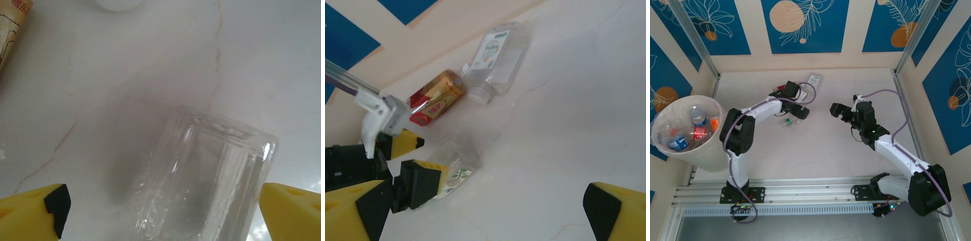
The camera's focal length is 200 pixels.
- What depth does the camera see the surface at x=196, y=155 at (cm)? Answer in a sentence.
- I'd say 14.7 centimeters.
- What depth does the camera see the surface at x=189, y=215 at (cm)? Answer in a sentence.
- I'd say 14.5 centimeters.
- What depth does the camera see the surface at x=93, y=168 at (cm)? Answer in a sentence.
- I'd say 14.9 centimeters.
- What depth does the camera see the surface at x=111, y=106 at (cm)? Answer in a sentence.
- I'd say 15.1 centimeters.
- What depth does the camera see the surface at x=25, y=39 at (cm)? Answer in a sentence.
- I'd say 15.5 centimeters.
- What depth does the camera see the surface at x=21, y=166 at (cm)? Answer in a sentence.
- I'd say 15.1 centimeters.
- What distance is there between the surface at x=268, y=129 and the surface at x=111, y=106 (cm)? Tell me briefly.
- Somewhere around 12.0 centimeters.
